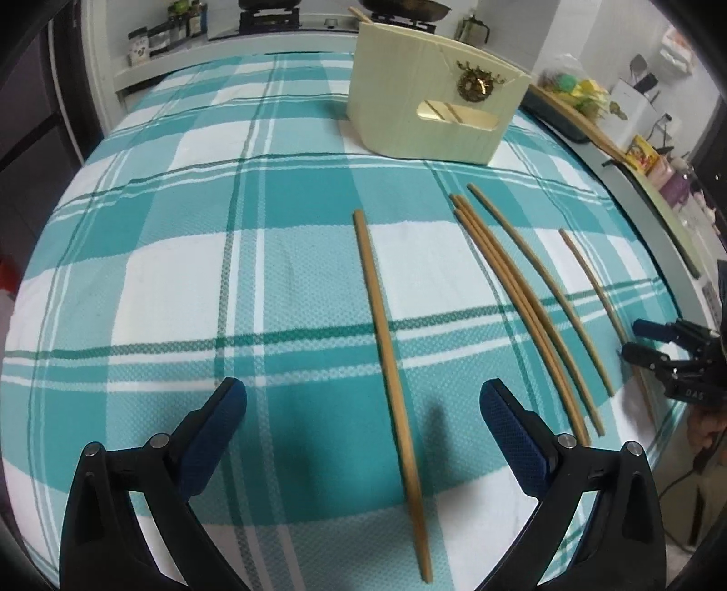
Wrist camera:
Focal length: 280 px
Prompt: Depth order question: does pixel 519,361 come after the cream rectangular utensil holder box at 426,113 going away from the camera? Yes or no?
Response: no

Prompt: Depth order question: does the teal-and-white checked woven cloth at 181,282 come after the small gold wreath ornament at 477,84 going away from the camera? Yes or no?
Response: no

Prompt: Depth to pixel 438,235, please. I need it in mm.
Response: 197 mm

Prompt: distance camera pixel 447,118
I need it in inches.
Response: 8.3 in

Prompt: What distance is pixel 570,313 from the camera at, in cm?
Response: 18.1 cm

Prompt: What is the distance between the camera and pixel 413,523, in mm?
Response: 103 mm

